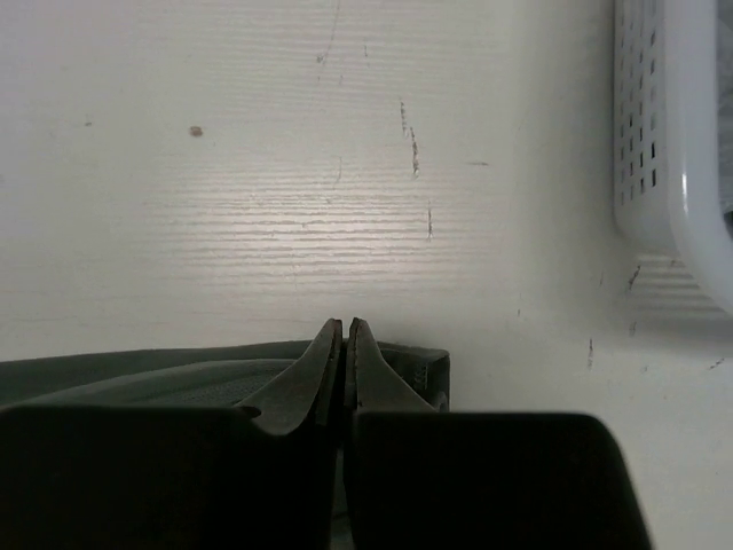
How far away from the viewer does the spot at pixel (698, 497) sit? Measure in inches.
8.8 in
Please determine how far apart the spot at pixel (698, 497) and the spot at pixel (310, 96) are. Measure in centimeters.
28.0 cm
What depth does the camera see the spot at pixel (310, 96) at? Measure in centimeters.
22.6 cm
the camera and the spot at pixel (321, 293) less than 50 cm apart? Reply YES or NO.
YES
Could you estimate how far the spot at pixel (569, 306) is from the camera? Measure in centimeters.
22.5 cm
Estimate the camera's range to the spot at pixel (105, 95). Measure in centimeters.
22.5 cm
